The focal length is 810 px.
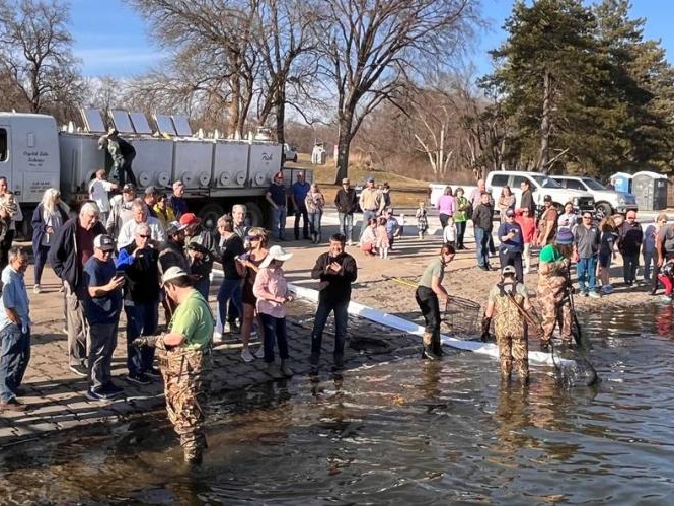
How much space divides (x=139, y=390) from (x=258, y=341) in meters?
2.43

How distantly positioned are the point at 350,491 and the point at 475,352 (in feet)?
17.9

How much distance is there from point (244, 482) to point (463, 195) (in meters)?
14.4

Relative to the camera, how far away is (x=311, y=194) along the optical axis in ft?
65.8

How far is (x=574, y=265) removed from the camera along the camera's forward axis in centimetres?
1851

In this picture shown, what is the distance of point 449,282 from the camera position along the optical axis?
16.6 m

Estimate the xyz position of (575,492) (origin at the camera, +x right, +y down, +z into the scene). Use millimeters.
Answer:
(2015, 2026, 6916)

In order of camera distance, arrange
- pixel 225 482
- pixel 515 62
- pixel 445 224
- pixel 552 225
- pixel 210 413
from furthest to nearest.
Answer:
pixel 515 62
pixel 445 224
pixel 552 225
pixel 210 413
pixel 225 482

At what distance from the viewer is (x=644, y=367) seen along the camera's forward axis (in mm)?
11449

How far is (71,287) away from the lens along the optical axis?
28.3 ft

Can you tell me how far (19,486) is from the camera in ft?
20.8

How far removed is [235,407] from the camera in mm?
8780

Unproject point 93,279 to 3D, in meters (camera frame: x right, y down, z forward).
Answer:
(-2.45, 0.27, 8.06)

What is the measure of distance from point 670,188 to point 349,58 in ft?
93.1

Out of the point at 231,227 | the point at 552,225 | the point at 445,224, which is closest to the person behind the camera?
the point at 231,227

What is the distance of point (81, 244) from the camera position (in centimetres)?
900

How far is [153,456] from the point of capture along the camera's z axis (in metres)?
7.16

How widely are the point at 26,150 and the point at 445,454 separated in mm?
11383

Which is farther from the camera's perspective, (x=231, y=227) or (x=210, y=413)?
(x=231, y=227)

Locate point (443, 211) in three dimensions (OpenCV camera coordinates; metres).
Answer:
(2.73, -1.07, 20.84)

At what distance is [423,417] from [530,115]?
43.5m

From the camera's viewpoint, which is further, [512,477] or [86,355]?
[86,355]

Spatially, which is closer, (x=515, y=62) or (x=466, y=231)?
(x=466, y=231)
